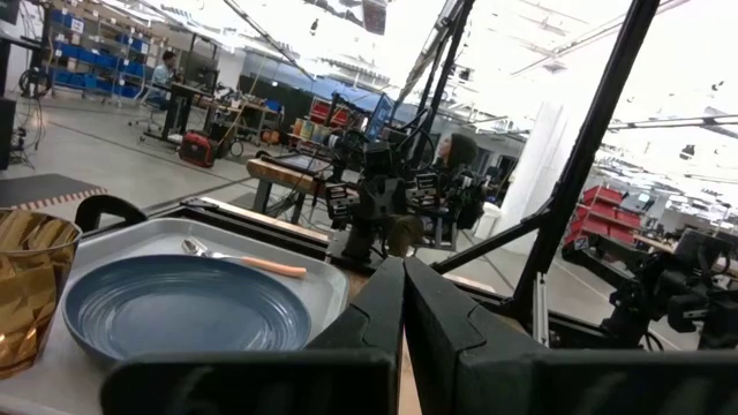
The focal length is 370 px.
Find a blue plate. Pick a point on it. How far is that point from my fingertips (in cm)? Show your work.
Where the fingertips would meet: at (406, 275), depth ≈ 11.0 cm
Blue plate: at (159, 303), depth ≈ 44.8 cm
Ahead = object depth − fingertip depth = 44.8 − 11.0 = 33.8 cm
Right of the fingertips ≈ -26.6 cm
Down from the fingertips ≈ 9.4 cm
Total distance = √(ahead² + right² + down²) = √(33.8² + (-26.6)² + 9.4²) = 44.0 cm
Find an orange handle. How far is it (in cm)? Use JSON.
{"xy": [291, 271], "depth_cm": 64.9}
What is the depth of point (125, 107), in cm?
519.6
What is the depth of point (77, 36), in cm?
479.6
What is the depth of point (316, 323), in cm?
51.9
